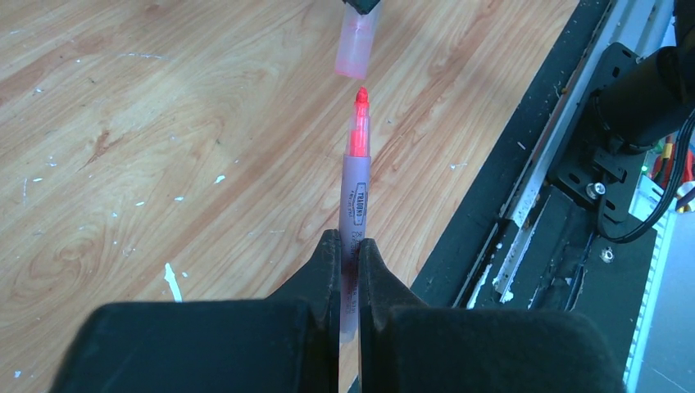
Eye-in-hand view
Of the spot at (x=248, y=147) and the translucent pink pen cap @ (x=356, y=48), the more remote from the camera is the spot at (x=248, y=147).
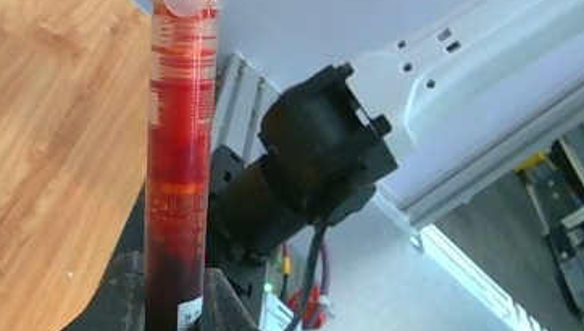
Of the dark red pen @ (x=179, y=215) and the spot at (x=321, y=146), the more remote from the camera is the spot at (x=321, y=146).
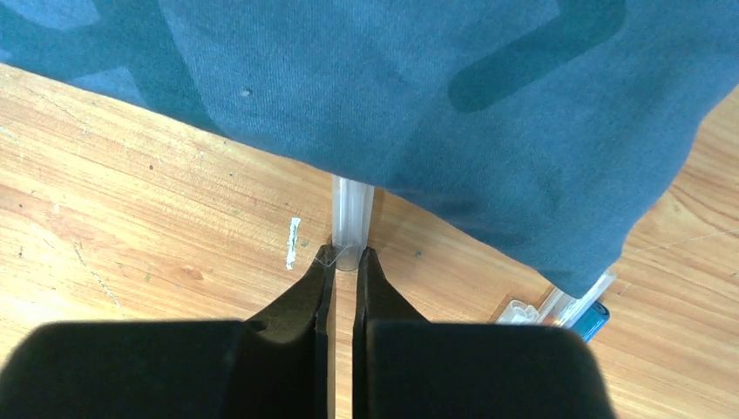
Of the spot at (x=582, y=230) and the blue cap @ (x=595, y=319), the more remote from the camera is the blue cap @ (x=595, y=319).
